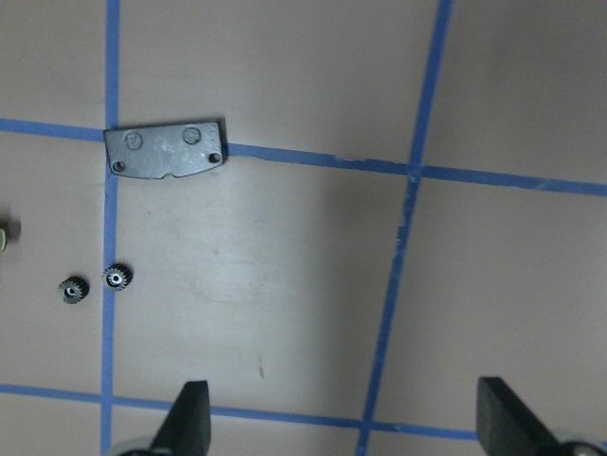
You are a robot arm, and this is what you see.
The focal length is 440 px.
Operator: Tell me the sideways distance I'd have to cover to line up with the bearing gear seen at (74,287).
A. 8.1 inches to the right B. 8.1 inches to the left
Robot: B
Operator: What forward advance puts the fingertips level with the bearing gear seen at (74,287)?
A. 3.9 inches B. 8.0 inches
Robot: B
